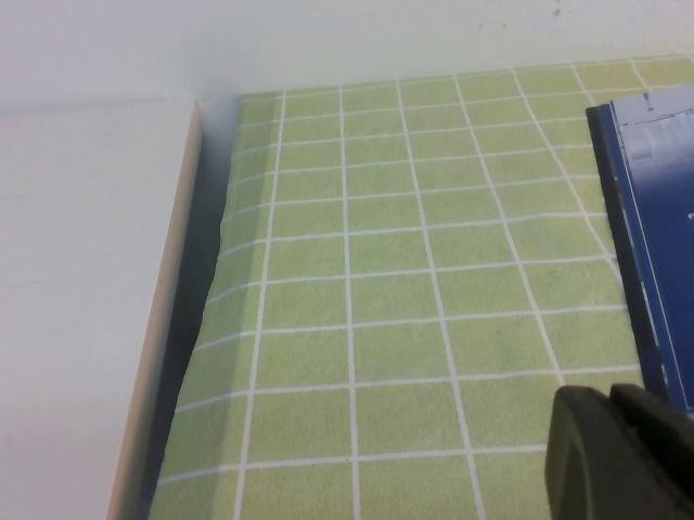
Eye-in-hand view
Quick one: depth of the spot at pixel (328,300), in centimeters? 38.3
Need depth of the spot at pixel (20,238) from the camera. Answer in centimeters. 45.9
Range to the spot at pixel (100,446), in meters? 0.319
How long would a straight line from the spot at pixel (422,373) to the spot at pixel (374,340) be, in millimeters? 34
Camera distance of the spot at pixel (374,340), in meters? 0.355
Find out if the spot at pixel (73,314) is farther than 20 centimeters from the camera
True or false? true
